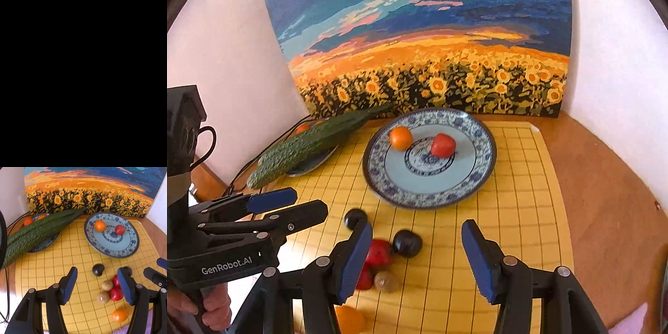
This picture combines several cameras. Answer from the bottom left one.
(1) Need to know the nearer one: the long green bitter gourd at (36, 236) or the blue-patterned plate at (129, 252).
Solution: long green bitter gourd
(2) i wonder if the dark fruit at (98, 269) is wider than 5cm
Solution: No
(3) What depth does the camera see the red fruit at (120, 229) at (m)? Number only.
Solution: 0.245
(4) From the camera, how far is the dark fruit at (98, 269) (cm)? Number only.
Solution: 17.7
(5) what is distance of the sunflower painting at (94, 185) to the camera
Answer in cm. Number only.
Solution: 21.4
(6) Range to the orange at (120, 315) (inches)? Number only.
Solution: 5.0
